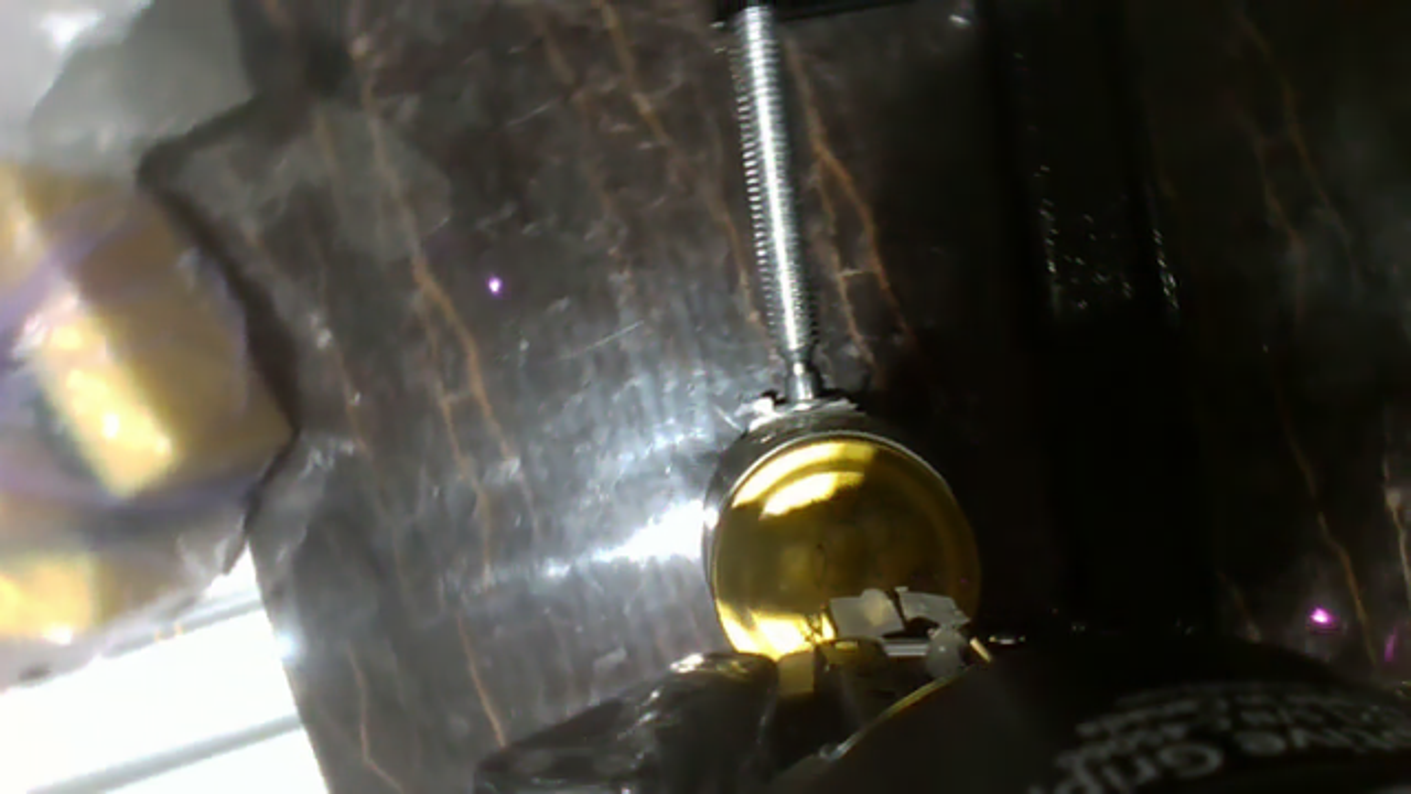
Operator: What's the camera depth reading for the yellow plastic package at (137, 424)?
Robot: I'd estimate 28.6 centimetres.
